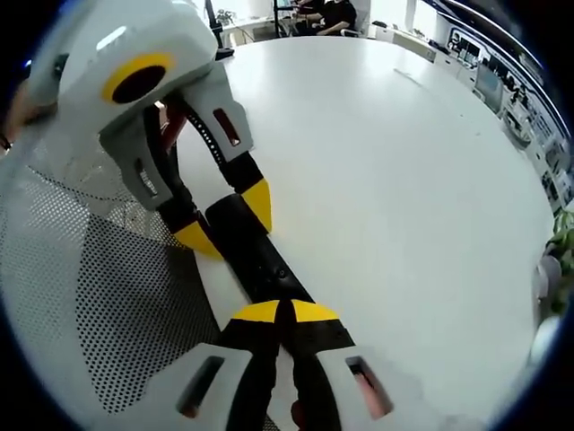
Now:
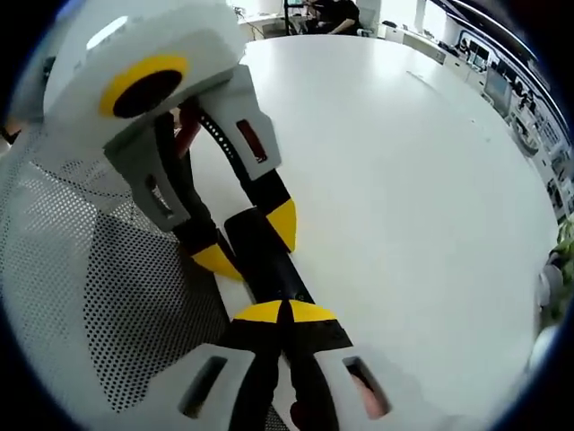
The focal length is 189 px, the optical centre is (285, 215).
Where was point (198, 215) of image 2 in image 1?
[180, 195]
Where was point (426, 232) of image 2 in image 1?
[415, 222]
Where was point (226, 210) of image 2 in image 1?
[210, 200]
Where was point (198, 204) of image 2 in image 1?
[180, 185]
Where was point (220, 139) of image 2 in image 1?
[199, 126]
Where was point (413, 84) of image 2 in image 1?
[404, 82]
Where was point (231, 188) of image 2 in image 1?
[216, 180]
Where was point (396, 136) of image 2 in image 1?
[383, 129]
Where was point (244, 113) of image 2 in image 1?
[219, 103]
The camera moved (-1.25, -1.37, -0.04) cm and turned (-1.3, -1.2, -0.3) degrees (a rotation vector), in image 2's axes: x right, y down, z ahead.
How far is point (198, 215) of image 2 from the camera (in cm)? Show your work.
In image 1: (180, 195)
Lens distortion: too large to triangulate
Estimated depth ≈ 11.8 cm
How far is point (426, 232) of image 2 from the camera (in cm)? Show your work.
In image 1: (415, 222)
Lens distortion: too large to triangulate
Estimated depth ≈ 15.7 cm
